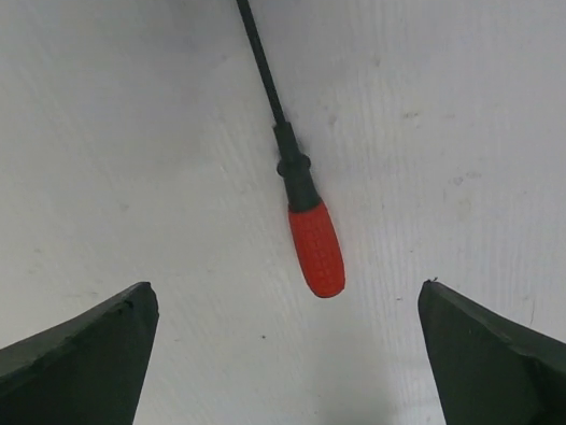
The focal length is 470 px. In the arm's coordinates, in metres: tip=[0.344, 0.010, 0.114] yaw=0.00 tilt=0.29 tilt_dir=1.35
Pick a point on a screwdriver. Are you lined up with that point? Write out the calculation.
Screwdriver: pixel (316, 243)
Spot straight below the gripper: (279, 162)
Offset right in the image: about 0.017 m
Offset up in the image: about -0.039 m
Image right, in the arm's axes = (cos(yaw), sin(yaw)) = (cos(0.00), sin(0.00)) = (1.000, 0.000)
Image up, in the arm's axes = (-sin(yaw), cos(yaw)) = (0.000, 1.000)
Move = offset right * image right + offset up * image up = 0.017 * (1.000, 0.000) + (-0.039) * (0.000, 1.000) = (0.017, -0.039) m
Goal = tip + move = (0.344, 0.010) + (0.017, -0.039) = (0.361, -0.029) m
Length of the move = sqrt(0.017^2 + (-0.039)^2) = 0.043 m
Lined up (within 0.02 m)? 0.043 >= 0.02, so no
